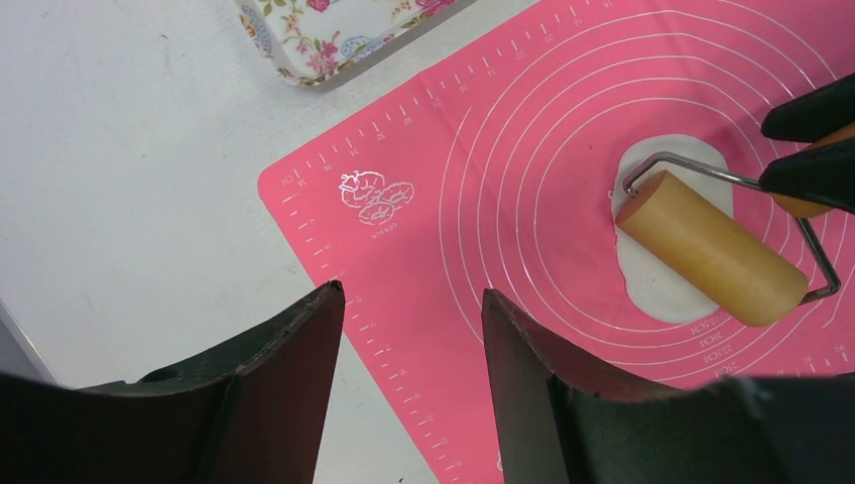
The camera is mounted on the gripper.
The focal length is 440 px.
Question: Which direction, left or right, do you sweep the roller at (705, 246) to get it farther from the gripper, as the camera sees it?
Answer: right

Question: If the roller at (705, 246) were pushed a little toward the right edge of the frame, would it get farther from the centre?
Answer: yes

